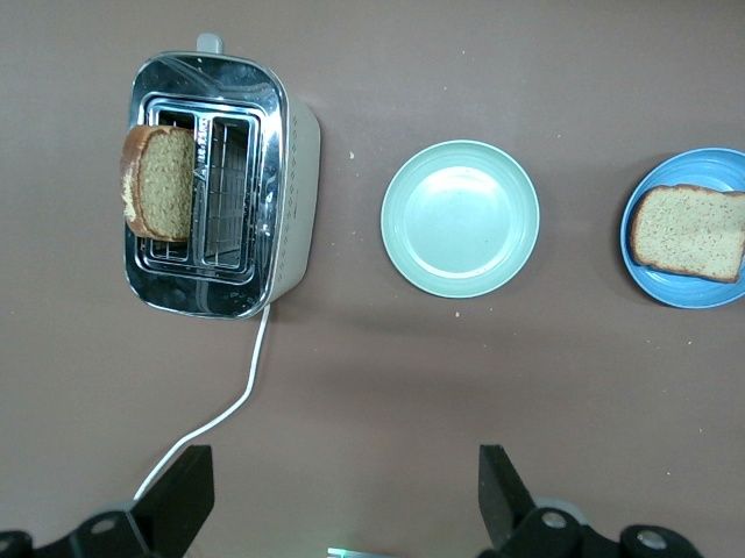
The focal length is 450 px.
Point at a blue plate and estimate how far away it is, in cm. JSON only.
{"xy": [712, 167], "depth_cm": 55.3}
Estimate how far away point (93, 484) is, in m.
0.693
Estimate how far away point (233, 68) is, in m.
0.404
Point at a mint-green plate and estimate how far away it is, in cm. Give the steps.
Location: (459, 215)
Edge pixels: (381, 219), (538, 219)
Size in the image = 538 − 381 = 157 px
Real size ≈ 19.7 cm
Distance from the camera = focal length × real size ÷ size in the image = 450 × 19.7 ÷ 157 = 56.5 cm
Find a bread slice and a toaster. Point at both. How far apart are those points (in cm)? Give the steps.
Bread slice: at (158, 151), depth ≈ 39.8 cm
Toaster: at (245, 252), depth ≈ 43.3 cm
Gap across the image ≈ 11.1 cm
Depth gap = 43.3 − 39.8 = 3.5 cm
Total distance = √(gap across the image² + depth gap²) = √(11.1² + 3.5²) = 11.6 cm
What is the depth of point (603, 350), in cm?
60.7
